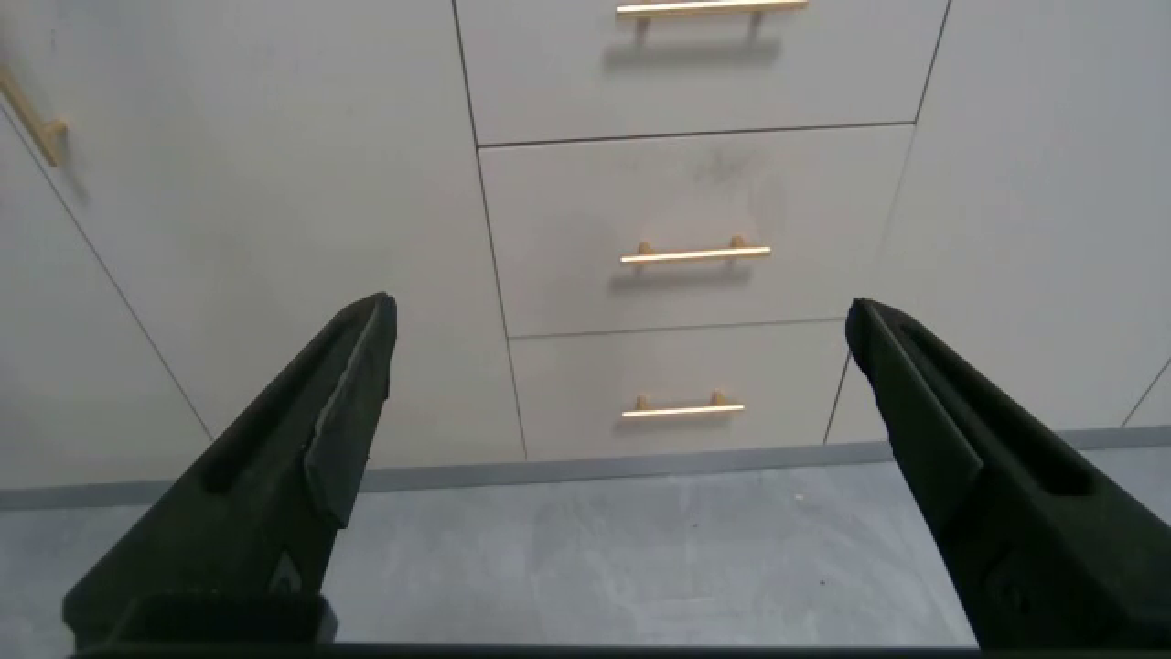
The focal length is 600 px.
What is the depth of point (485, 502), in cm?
85.1
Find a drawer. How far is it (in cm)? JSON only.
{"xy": [791, 191], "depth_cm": 62.3}
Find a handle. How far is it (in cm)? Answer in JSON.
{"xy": [46, 130], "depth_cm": 54.6}
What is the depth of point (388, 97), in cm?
54.4
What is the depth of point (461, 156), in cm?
58.3
